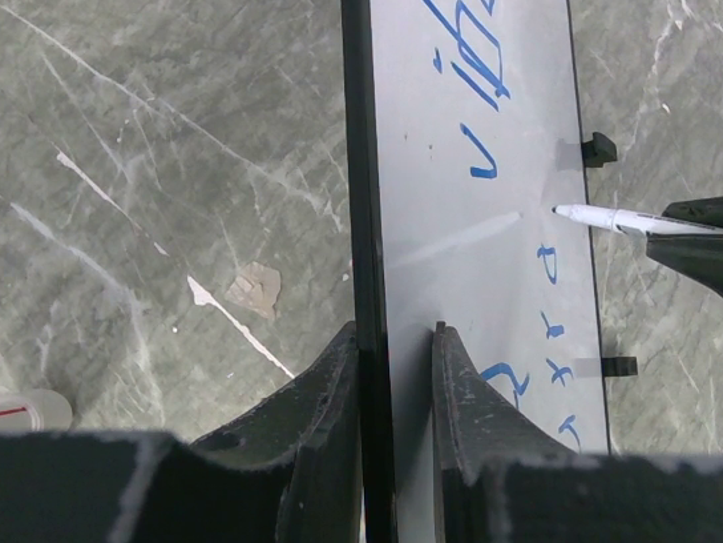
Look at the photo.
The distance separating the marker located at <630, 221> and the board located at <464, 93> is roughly 94 mm.
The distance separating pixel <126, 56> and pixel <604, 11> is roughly 349 mm.
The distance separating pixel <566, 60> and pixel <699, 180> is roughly 151 mm.
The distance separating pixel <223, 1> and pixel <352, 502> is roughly 387 mm.
